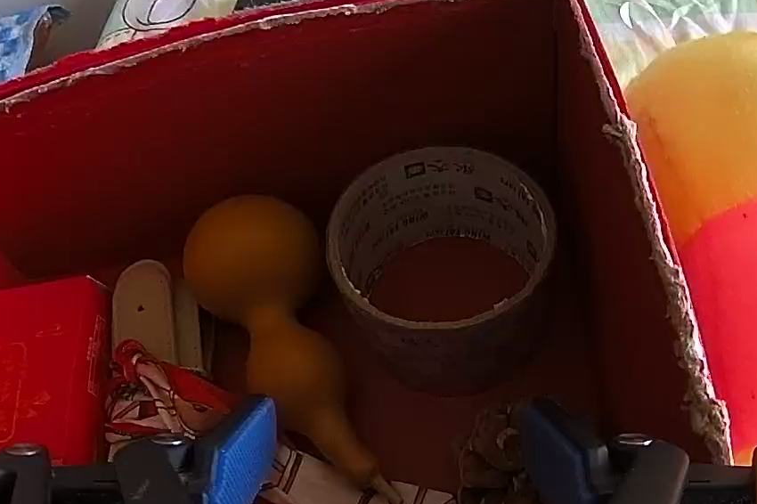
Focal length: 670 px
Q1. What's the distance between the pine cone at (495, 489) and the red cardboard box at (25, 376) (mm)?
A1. 197 millimeters.

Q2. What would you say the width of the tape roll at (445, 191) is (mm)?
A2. 80 millimeters.

